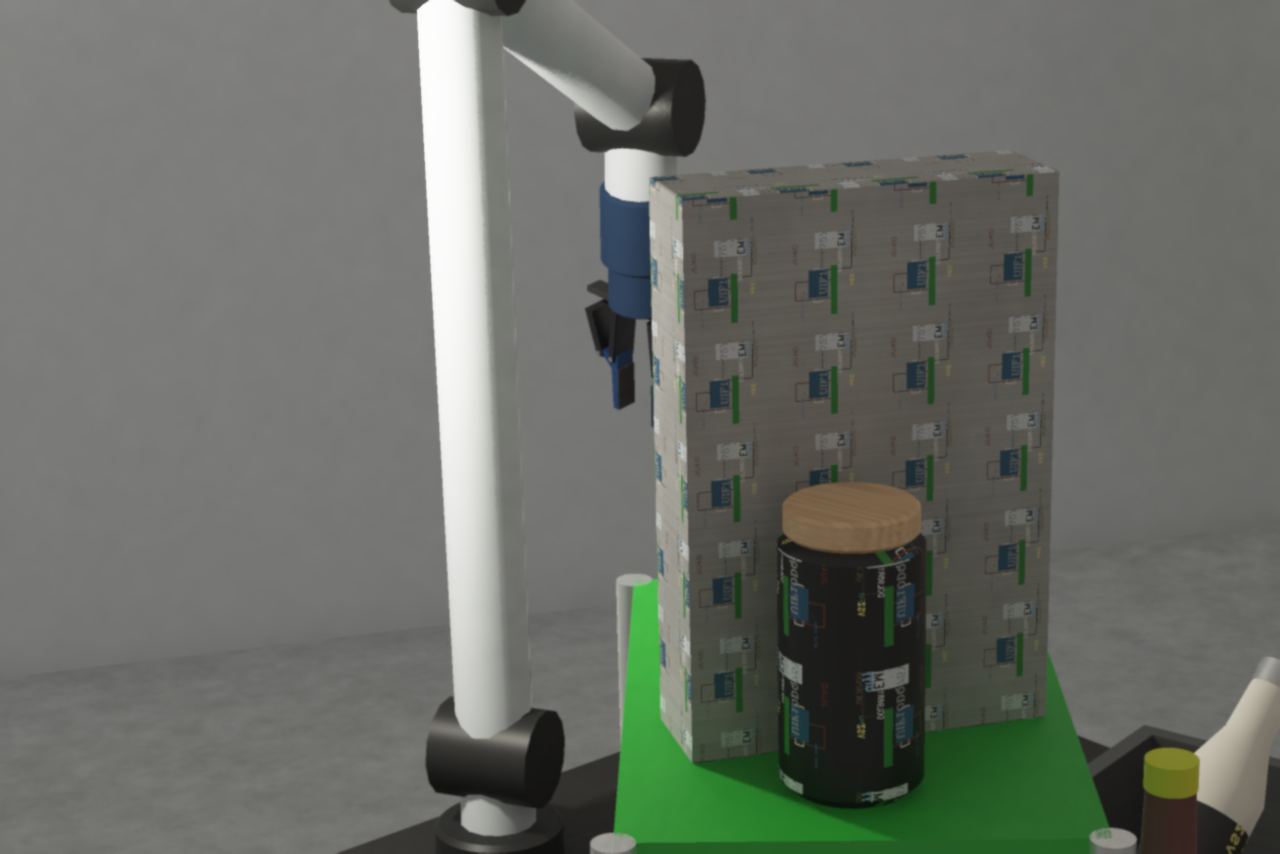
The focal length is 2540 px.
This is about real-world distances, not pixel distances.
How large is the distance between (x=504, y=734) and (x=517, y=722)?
0.045 ft

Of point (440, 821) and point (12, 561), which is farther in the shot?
point (12, 561)

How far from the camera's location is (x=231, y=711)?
3.98 metres

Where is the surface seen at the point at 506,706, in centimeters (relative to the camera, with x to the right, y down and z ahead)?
(-10.0, 21.0, 190.9)

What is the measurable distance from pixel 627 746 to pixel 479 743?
2.080 feet

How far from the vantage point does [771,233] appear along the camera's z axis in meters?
1.21

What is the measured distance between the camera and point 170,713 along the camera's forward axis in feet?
13.06

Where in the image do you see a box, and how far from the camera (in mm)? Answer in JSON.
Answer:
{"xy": [853, 383], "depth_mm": 1239}

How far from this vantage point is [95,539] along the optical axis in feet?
13.51

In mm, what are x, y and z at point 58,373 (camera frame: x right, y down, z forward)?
(-921, -85, 4029)

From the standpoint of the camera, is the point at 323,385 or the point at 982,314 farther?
the point at 323,385

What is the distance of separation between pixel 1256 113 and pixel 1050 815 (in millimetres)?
3470

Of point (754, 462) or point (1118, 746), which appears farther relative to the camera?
point (1118, 746)

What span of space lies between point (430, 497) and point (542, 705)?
466mm

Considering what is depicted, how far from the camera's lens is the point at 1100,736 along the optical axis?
3.81 meters

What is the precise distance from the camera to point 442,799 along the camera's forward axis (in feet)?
11.99

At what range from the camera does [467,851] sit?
192.4cm

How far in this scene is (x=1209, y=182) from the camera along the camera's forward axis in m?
4.49
